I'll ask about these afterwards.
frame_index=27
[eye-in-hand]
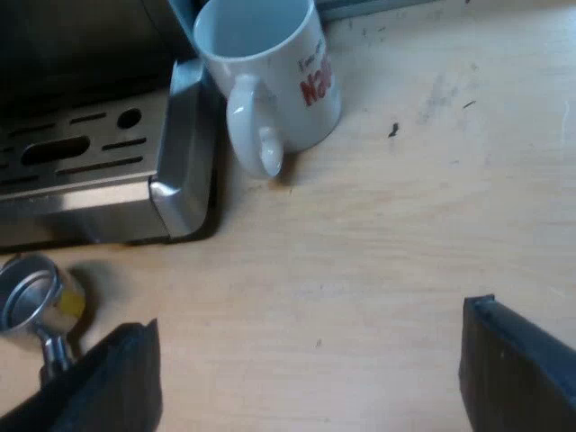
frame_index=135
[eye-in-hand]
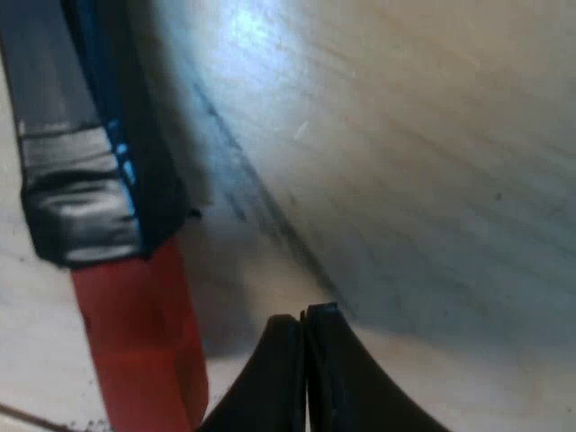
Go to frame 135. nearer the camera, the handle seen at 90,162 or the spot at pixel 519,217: The handle seen at 90,162
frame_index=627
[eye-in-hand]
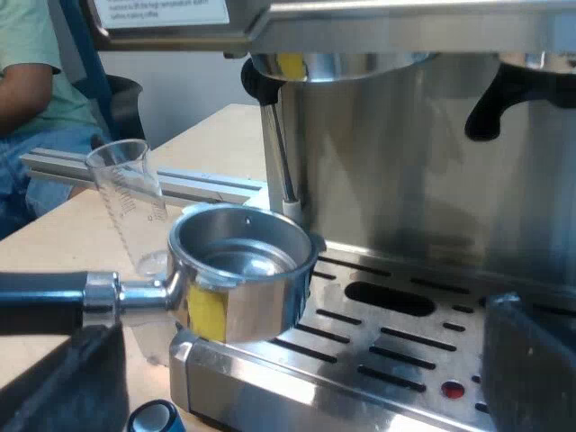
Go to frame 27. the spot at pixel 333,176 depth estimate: 38.8 cm
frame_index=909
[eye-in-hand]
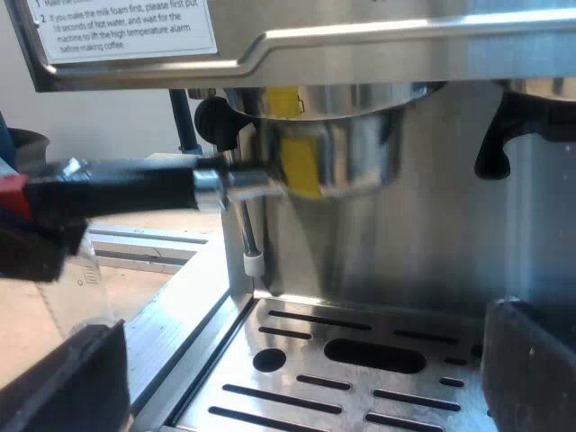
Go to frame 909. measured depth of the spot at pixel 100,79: 19.7 cm
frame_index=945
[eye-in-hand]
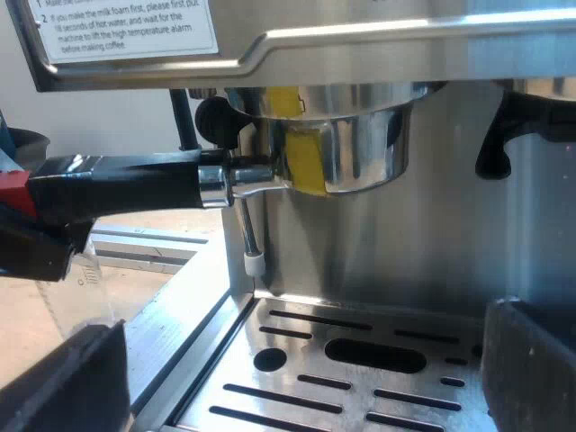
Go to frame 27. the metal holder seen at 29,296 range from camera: 37.9 cm
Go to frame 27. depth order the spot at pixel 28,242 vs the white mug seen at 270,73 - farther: The spot at pixel 28,242
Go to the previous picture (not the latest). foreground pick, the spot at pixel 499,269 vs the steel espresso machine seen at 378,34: The steel espresso machine seen at 378,34
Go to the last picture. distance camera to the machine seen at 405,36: 15.2 cm
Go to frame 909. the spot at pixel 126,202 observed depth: 23.6 cm
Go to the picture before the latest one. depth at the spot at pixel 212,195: 23.9 cm
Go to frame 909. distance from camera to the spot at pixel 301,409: 27.4 cm
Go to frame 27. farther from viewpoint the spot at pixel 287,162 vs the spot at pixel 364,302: The spot at pixel 287,162
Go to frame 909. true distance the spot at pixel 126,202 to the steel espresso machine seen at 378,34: 13.3 cm
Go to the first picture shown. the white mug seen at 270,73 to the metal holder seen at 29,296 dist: 22.2 cm
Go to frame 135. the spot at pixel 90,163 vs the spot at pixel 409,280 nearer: The spot at pixel 90,163
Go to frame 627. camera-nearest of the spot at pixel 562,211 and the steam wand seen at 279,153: The spot at pixel 562,211
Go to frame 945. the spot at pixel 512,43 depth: 14.5 cm
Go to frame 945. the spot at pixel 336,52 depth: 16.2 cm
